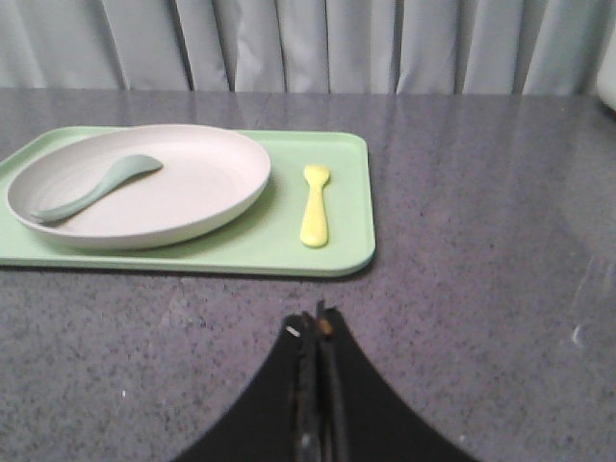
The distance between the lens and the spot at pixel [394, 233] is 395 mm.
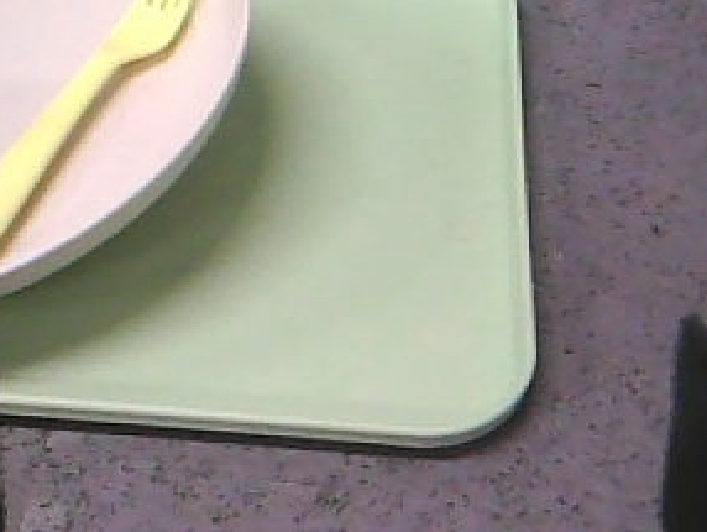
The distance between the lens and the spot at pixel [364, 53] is 497 mm.
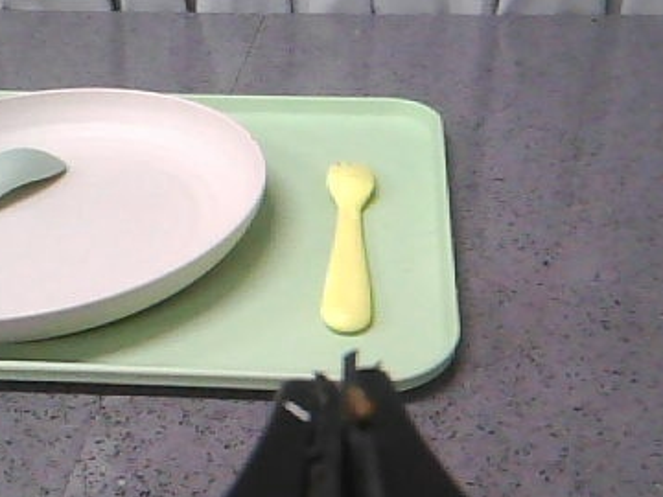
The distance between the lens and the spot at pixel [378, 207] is 480 mm.
